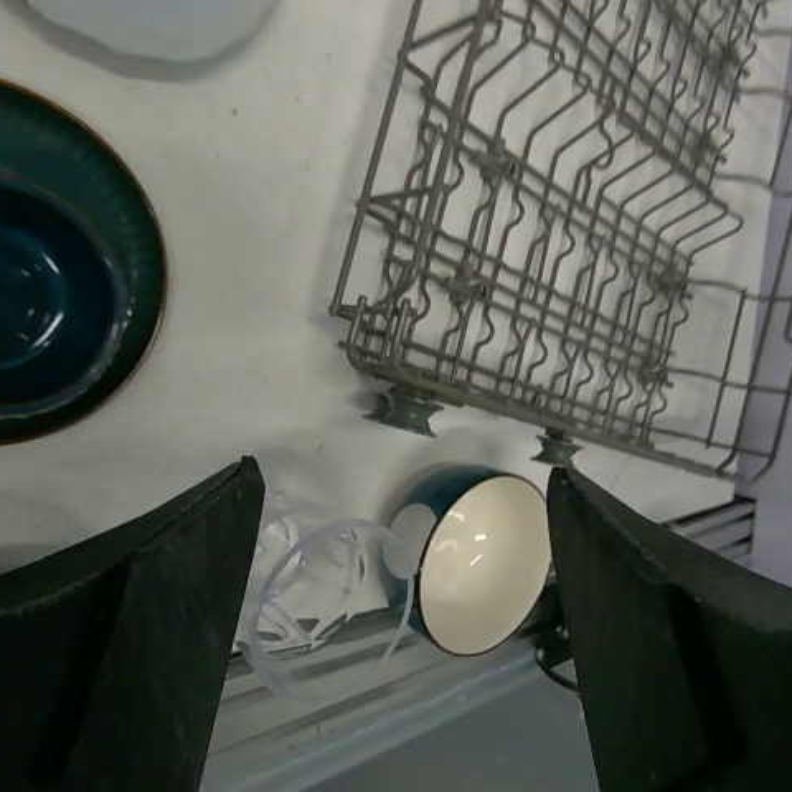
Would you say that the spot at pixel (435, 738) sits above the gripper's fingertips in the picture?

no

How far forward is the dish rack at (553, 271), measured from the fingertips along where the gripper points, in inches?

11.5

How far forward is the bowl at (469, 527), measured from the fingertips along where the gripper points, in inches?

5.1

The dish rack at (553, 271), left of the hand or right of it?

right

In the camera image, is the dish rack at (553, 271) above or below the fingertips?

above

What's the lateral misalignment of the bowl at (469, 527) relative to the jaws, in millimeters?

right by 32

